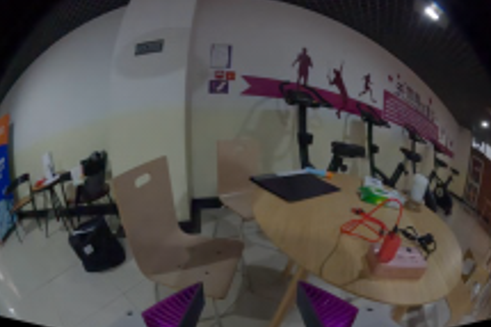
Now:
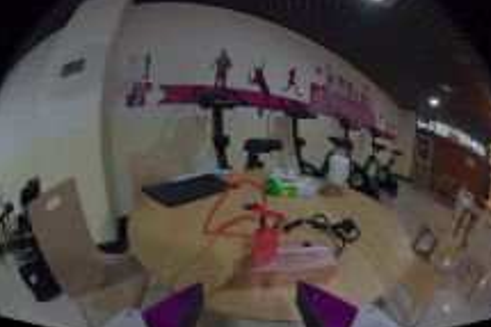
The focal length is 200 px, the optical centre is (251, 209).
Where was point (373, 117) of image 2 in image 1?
[436, 131]
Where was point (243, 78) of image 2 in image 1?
[323, 79]
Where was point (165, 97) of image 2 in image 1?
[248, 88]
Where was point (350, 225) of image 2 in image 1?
[430, 238]
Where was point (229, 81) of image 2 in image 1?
[310, 79]
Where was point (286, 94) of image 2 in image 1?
[362, 99]
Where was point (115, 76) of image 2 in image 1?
[195, 61]
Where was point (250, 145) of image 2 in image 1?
[337, 148]
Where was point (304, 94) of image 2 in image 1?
[379, 101]
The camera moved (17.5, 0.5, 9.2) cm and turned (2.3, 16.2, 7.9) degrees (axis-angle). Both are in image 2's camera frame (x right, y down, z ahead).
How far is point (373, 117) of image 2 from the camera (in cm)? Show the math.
In image 1: (436, 131)
Lens distortion: too large to triangulate
Estimated depth ≈ 387.2 cm
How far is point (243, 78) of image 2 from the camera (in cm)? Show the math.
In image 1: (323, 79)
Lens distortion: too large to triangulate
Estimated depth ≈ 202.1 cm
